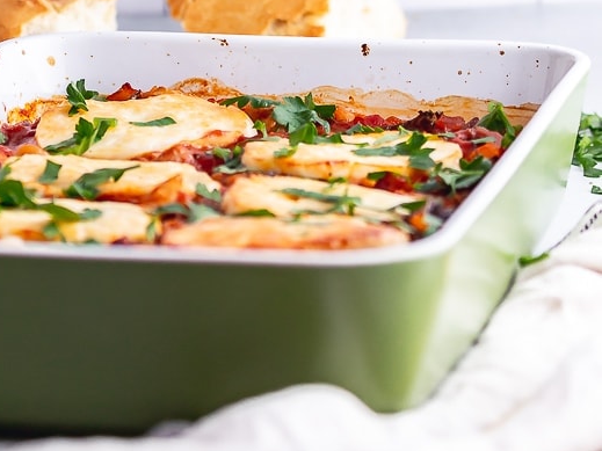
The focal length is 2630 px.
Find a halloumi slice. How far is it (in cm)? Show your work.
Location: (284, 232)
Edges: (164, 232), (408, 235)
Size in pixels = √((408 - 164)² + (235 - 232)²) = 244 px
Real size ≈ 7.6 cm
Distance = focal length × real size / size in pixels = 2630 × 7.6 / 244 = 81.9 cm
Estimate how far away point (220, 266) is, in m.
0.77
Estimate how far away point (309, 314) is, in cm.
77.0
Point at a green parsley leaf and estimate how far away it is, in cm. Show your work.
Location: (406, 148)
Edges: (355, 147), (430, 152)
Size in pixels = √((430 - 355)² + (152 - 147)²) = 75 px
Real size ≈ 2.7 cm
Distance = focal length × real size / size in pixels = 2630 × 2.7 / 75 = 94.7 cm
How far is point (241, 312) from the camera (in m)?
0.77
